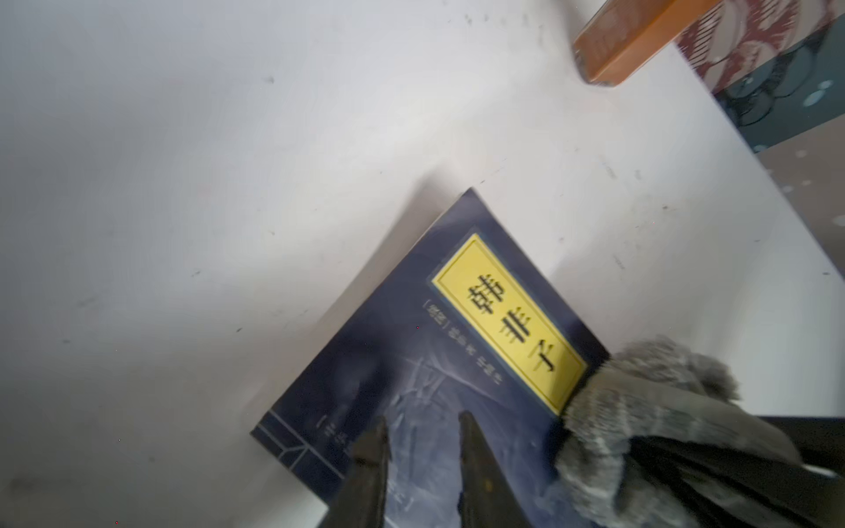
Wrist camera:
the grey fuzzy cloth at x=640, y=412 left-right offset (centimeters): 9.1 right
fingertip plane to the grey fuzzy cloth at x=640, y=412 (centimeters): 2.0
